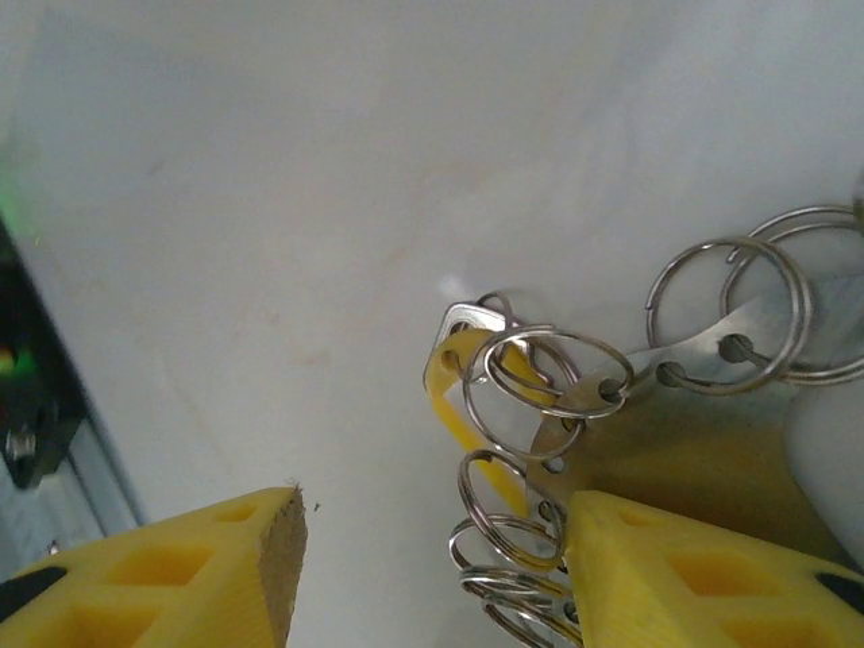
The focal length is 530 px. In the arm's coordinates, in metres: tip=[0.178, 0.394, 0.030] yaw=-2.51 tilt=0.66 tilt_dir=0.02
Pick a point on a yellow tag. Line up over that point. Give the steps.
Yellow tag: at (440, 380)
Going straight down, the gripper lands at: (473, 487)
Gap right in the picture ~ -0.009 m
Gap up in the picture ~ 0.020 m
Picture right, in the arm's axes = (cos(yaw), sin(yaw)) = (cos(-2.51), sin(-2.51)) = (-0.807, -0.590)
Picture up, in the arm's axes = (-sin(yaw), cos(yaw)) = (0.590, -0.807)
Move = gap right * picture right + gap up * picture up = -0.009 * (-0.807, -0.590) + 0.020 * (0.590, -0.807) = (0.019, -0.011) m
New position = tip + move = (0.178, 0.394) + (0.019, -0.011) = (0.197, 0.383) m
Length of the move = sqrt(0.019**2 + (-0.011)**2) = 0.022 m
Already lined up (within 0.02 m)? 0.022 >= 0.02, so no
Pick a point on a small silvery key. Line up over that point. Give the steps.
Small silvery key: at (470, 321)
Going straight down, the gripper lands at: (473, 487)
Gap right in the picture ~ -0.002 m
Gap up in the picture ~ 0.033 m
Picture right, in the arm's axes = (cos(yaw), sin(yaw)) = (cos(-2.51), sin(-2.51)) = (-0.807, -0.590)
Picture up, in the arm's axes = (-sin(yaw), cos(yaw)) = (0.590, -0.807)
Move = gap right * picture right + gap up * picture up = -0.002 * (-0.807, -0.590) + 0.033 * (0.590, -0.807) = (0.021, -0.025) m
New position = tip + move = (0.178, 0.394) + (0.021, -0.025) = (0.199, 0.369) m
Length of the move = sqrt(0.021**2 + (-0.025)**2) = 0.033 m
Already lined up (within 0.02 m)? 0.033 >= 0.02, so no
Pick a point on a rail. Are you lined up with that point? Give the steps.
Rail: at (95, 481)
Going straight down, the gripper lands at: (473, 487)
Gap right in the picture ~ -0.178 m
Gap up in the picture ~ -0.043 m
Picture right, in the arm's axes = (cos(yaw), sin(yaw)) = (cos(-2.51), sin(-2.51)) = (-0.807, -0.590)
Picture up, in the arm's axes = (-sin(yaw), cos(yaw)) = (0.590, -0.807)
Move = gap right * picture right + gap up * picture up = -0.178 * (-0.807, -0.590) + (-0.043) * (0.590, -0.807) = (0.118, 0.140) m
New position = tip + move = (0.178, 0.394) + (0.118, 0.140) = (0.296, 0.534) m
Length of the move = sqrt(0.118**2 + 0.140**2) = 0.183 m
Lined up (within 0.02 m)? 0.183 >= 0.02, so no
